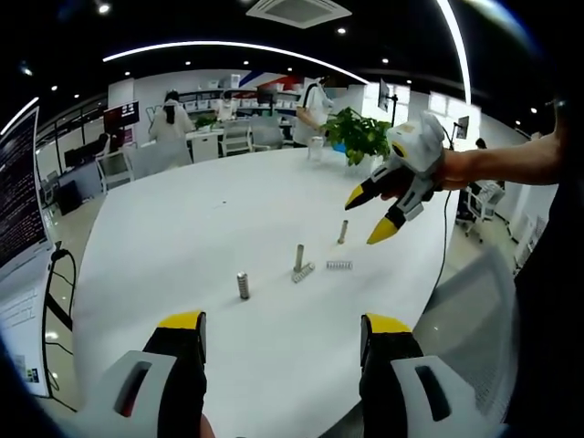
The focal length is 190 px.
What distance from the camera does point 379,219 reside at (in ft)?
1.78

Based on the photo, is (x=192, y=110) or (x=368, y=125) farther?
(x=192, y=110)

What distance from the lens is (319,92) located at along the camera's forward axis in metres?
1.35

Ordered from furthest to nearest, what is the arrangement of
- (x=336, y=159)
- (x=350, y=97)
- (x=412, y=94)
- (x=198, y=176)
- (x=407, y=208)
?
(x=350, y=97), (x=412, y=94), (x=336, y=159), (x=198, y=176), (x=407, y=208)

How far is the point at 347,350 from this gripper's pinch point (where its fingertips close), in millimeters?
180

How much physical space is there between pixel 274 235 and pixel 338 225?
17.6cm

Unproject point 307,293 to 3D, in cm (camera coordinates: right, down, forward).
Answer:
(3.5, 11.3, 31.6)

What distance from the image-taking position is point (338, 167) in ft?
3.30

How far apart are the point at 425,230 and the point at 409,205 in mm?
393

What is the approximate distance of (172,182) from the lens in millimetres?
739

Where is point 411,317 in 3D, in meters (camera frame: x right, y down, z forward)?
(0.218, 0.159, 0.263)

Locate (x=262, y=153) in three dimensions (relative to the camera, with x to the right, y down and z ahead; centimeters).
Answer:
(-16.5, -48.0, 119.0)

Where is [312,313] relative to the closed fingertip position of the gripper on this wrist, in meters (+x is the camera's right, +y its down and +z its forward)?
(0.036, 0.077, 0.166)

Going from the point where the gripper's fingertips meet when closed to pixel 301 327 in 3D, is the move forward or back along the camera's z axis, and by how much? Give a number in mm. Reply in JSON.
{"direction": "forward", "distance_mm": 145}

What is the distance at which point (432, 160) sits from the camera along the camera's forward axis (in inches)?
7.31

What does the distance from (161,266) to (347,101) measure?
6.79 metres

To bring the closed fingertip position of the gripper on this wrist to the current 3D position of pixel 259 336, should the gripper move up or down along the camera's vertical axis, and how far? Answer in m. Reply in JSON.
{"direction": "down", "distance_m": 0.098}

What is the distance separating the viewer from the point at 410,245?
43.6cm

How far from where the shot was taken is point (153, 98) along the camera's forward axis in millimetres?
3478

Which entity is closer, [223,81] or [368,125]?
[368,125]

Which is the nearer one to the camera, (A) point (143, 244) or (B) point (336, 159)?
(A) point (143, 244)

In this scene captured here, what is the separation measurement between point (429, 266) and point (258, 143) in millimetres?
2196

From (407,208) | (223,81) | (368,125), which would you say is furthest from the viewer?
(223,81)

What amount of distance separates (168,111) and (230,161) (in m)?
1.66

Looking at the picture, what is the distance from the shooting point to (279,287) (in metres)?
0.32

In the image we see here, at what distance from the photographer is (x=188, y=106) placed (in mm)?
4100

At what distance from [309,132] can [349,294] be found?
153.9cm
